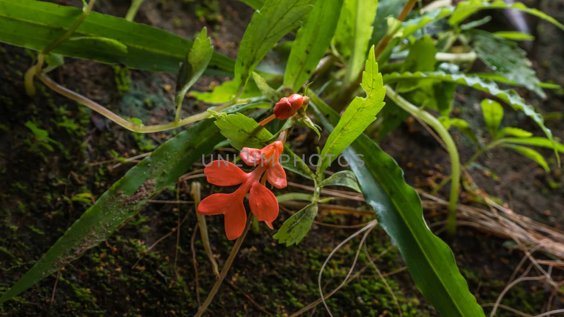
### Need the closer of the point at (x=16, y=226) and the orange orchid flower near (x=247, y=185) to the camera.
orange orchid flower near (x=247, y=185)

### Does the camera see the red flower petal near (x=224, y=174) at a greater distance than the point at (x=185, y=236)?
No

### please estimate depth for the point at (x=375, y=187)
I need it in m. Round it.
0.17

### From this vantage point, how far off is the point at (x=6, y=7) (m)? Round it.
0.16

